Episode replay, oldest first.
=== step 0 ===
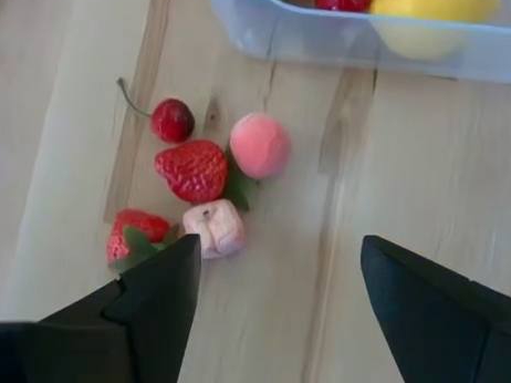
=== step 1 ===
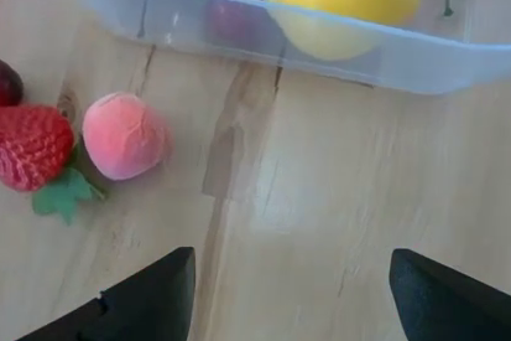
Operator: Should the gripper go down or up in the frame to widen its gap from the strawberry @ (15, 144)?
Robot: down
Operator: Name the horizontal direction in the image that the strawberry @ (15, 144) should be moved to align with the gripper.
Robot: right
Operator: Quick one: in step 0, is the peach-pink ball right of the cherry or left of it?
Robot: right
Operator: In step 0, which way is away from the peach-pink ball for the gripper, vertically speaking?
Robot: down
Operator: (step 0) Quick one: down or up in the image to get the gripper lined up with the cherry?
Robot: up
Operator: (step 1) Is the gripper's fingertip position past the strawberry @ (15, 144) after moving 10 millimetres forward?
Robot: no
